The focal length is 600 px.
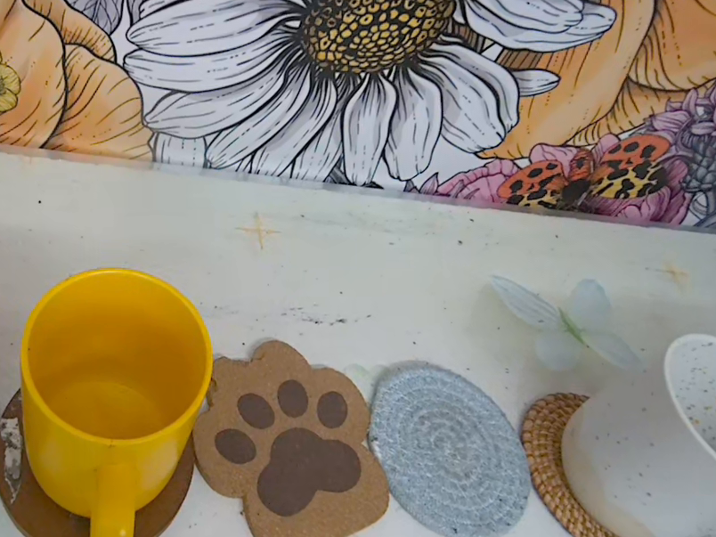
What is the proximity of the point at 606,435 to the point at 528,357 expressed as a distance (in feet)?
0.347

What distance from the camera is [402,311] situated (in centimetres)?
46.8

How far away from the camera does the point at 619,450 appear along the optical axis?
0.380 meters

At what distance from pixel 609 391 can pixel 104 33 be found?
1.269 feet

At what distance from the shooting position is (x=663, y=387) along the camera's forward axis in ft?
1.193

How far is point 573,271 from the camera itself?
57.3cm

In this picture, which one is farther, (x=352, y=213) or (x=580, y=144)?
(x=580, y=144)

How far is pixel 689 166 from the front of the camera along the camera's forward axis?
2.133 feet

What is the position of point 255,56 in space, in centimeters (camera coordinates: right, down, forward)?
(-7.8, -14.5, 44.3)

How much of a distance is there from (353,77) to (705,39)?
259 millimetres

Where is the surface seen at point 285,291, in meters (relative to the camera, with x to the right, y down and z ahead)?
(-0.055, 0.015, 0.436)

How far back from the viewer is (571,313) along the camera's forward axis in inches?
21.22

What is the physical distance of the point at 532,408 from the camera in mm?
459

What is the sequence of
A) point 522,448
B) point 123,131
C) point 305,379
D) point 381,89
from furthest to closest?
point 381,89
point 123,131
point 522,448
point 305,379

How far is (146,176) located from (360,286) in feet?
0.601

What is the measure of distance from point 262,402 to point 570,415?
0.220 m

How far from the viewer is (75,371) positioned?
0.958 ft

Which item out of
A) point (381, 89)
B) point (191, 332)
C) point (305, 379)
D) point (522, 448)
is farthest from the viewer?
point (381, 89)

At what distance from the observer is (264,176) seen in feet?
1.738

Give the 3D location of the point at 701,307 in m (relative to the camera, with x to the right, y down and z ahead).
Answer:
(0.275, 0.033, 0.606)

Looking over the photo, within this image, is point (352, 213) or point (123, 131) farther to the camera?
point (352, 213)

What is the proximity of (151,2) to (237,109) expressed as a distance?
10.4cm

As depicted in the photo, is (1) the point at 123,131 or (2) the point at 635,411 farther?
(1) the point at 123,131
